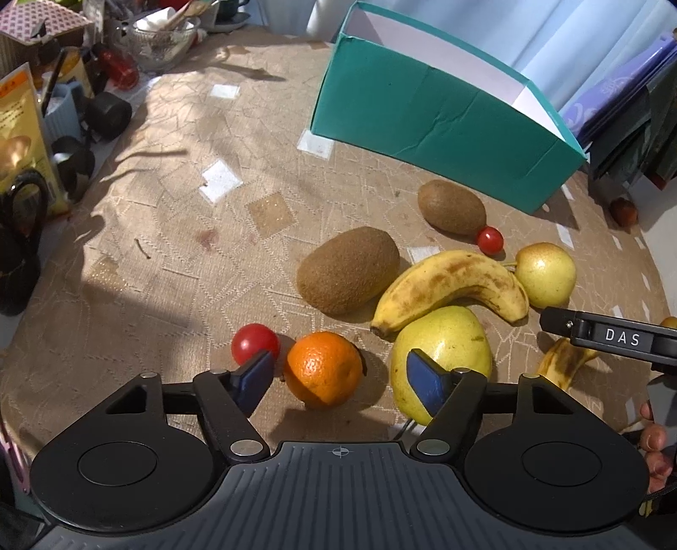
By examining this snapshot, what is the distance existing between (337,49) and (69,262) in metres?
0.27

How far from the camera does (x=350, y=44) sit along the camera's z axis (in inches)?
8.12

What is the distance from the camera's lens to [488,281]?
22.7 cm

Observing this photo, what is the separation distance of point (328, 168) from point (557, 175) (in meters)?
0.26

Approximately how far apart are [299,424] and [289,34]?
0.57 meters

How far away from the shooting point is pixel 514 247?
0.991ft

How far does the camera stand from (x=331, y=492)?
48 mm

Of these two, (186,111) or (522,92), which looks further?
(522,92)

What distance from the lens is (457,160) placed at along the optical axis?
0.29m

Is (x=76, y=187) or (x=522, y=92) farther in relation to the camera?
(x=522, y=92)

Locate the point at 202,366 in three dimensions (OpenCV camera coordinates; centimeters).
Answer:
(-8.1, 5.2, 17.4)

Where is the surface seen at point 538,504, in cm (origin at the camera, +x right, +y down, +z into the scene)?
(3.6, 4.1, 3.8)

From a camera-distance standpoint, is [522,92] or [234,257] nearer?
[234,257]

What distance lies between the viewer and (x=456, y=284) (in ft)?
0.70

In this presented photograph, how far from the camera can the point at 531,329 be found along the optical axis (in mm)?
254

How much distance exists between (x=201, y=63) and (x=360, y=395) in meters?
0.43

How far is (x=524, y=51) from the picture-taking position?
0.47m

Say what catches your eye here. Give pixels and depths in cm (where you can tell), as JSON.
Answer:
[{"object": "glass bowl", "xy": [160, 38]}, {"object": "cherry tomato", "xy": [254, 347]}, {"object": "yellow pear", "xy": [439, 359]}, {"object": "orange", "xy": [323, 369], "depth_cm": 15.7}]
